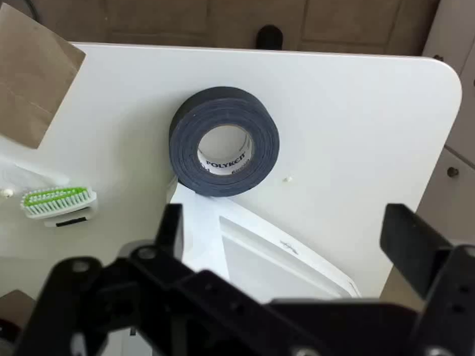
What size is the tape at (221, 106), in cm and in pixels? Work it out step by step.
Physical span ~ 15.0 cm
Edges: (169, 141), (279, 141)
Span in pixels = 279 - 169 = 110 px
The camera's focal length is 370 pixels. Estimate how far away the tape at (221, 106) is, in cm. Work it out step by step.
Distance from the camera = focal length * physical span / span in pixels = 370 * 15.0 / 110 = 50.5 cm
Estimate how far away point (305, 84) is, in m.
0.529
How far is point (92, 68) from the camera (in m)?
0.483
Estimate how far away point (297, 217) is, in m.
0.653
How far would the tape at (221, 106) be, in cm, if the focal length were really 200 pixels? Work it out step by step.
Distance from the camera = focal length * physical span / span in pixels = 200 * 15.0 / 110 = 27.3 cm
